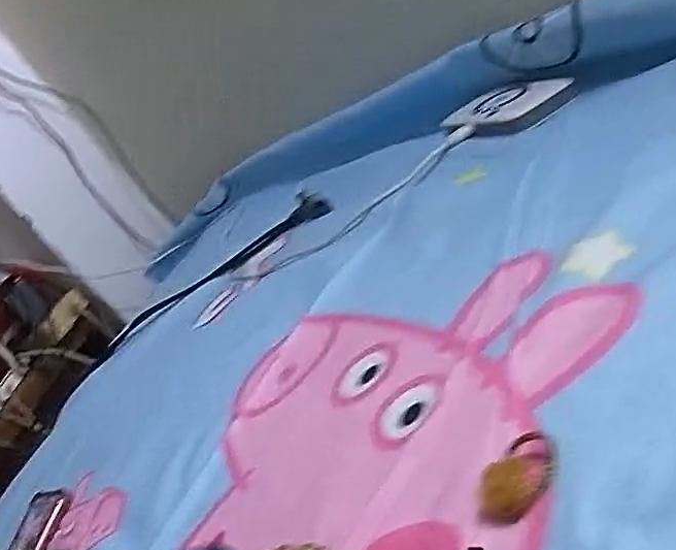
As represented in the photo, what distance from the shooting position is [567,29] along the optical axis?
36.2 cm

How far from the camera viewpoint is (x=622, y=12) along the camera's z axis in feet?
1.079

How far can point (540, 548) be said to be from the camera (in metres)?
0.142

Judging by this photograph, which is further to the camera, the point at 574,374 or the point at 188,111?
the point at 188,111

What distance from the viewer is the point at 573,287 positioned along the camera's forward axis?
0.215 m

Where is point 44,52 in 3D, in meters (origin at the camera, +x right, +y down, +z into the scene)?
(-0.391, -0.310, 0.744)

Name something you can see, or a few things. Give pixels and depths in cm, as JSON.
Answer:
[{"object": "white charger", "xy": [512, 105], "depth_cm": 38.6}, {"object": "amber pendant", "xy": [514, 485], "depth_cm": 15.6}]

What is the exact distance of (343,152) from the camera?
1.822 feet

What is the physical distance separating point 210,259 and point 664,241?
1.576 feet

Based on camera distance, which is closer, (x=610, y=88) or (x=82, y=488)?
(x=610, y=88)

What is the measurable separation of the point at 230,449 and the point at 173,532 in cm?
4.9

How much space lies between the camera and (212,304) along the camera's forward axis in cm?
51.0

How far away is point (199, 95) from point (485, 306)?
508 millimetres

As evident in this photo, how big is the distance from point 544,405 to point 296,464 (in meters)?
0.112

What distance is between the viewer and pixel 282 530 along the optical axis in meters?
0.221

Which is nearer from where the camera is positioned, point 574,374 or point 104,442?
point 574,374

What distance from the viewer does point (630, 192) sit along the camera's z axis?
0.796ft

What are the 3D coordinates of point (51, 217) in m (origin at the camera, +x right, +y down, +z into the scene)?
(-0.385, -0.093, 0.791)
